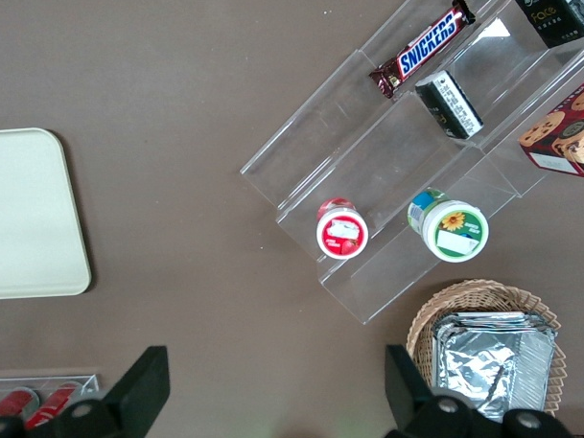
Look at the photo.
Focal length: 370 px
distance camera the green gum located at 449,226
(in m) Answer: 0.322 metres.
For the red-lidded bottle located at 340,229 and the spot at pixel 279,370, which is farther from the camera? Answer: The spot at pixel 279,370.
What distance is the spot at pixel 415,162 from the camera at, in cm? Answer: 53.6 centimetres.
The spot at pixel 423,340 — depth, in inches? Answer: 22.7 inches.
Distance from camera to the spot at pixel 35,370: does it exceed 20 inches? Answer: Yes.
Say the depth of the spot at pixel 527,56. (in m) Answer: 0.468 metres.
